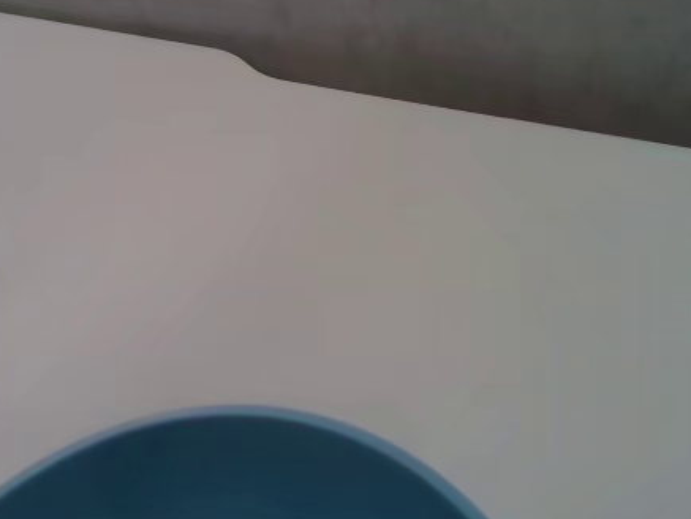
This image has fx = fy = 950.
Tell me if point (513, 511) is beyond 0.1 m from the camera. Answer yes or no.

Yes.

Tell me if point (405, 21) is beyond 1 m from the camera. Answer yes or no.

No.

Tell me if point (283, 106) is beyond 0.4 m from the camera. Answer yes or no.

Yes.

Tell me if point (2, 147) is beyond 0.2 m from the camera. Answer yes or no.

Yes.

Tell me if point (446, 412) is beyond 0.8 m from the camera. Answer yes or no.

No.

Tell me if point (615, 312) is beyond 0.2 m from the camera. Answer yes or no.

Yes.

